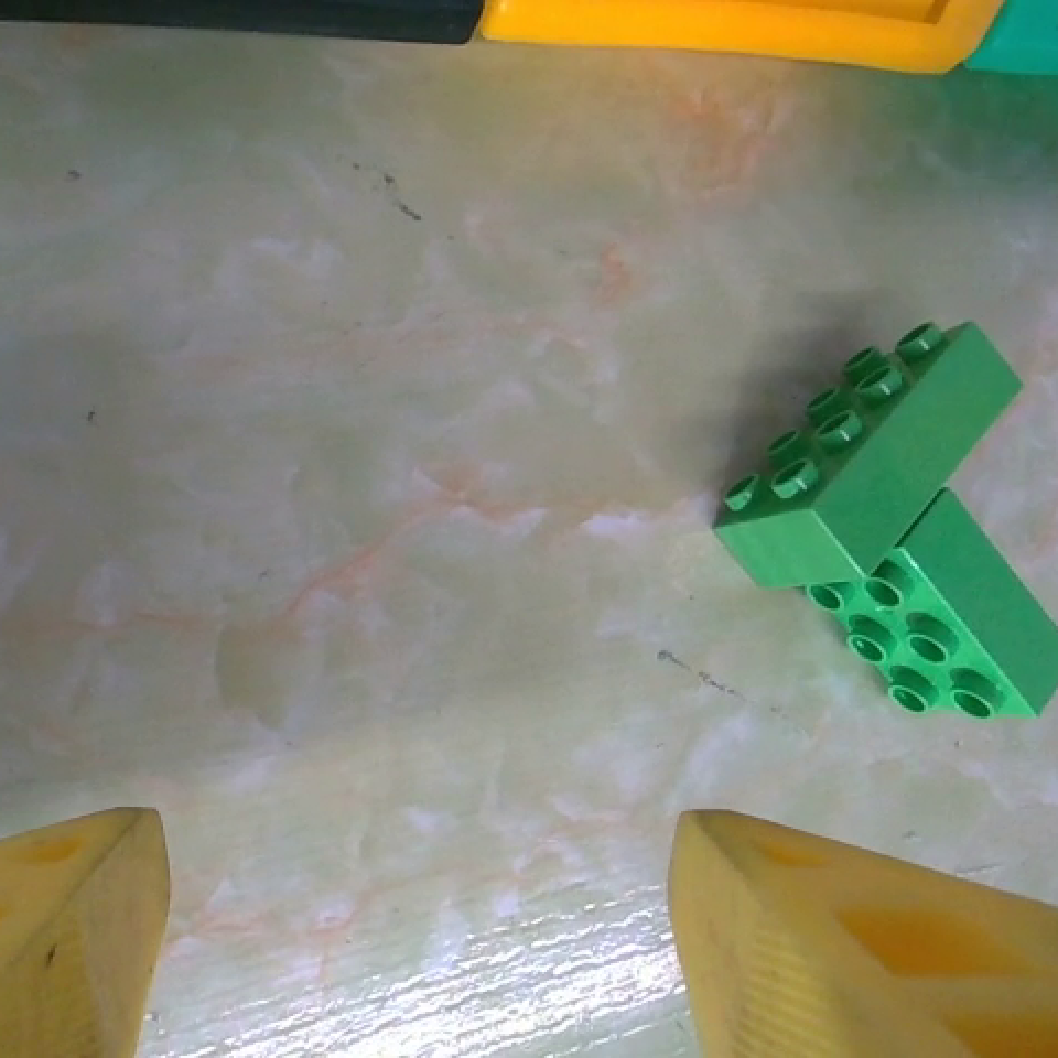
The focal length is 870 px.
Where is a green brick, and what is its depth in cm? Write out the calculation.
Location: (851, 479)
Edges: (754, 580), (981, 334)
Span in the image = sqrt((981 - 754)^2 + (580 - 334)^2) = 335 px
True span: about 7.1 cm
Distance from the camera = focal length * true span / span in the image = 870 * 7.1 / 335 = 18.4 cm
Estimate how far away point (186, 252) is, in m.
0.170
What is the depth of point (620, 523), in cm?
19.0
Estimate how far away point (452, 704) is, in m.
0.174
